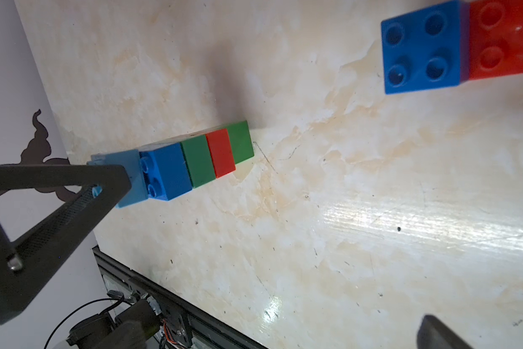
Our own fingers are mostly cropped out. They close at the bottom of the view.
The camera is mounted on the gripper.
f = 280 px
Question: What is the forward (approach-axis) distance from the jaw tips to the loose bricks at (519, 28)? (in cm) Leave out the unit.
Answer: 7

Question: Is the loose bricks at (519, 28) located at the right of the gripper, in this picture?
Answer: Yep

